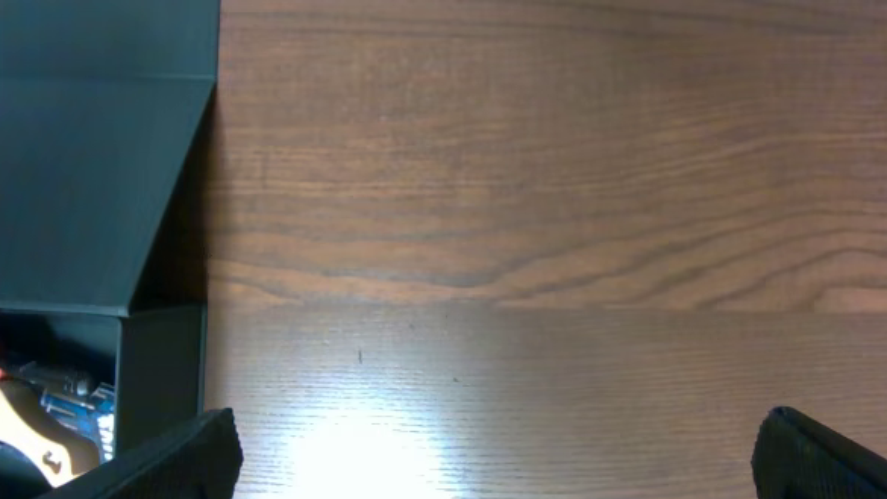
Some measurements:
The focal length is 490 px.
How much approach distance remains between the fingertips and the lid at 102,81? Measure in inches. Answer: The lid at 102,81 is 12.4 inches ahead.
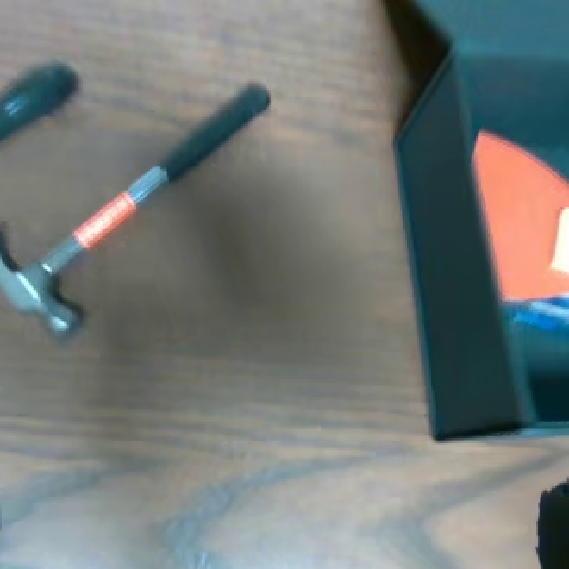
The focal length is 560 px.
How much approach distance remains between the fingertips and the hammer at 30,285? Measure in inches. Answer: The hammer at 30,285 is 6.9 inches ahead.
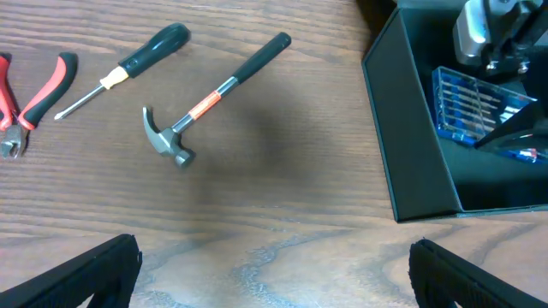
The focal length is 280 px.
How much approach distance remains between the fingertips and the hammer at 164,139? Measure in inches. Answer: The hammer at 164,139 is 6.2 inches ahead.
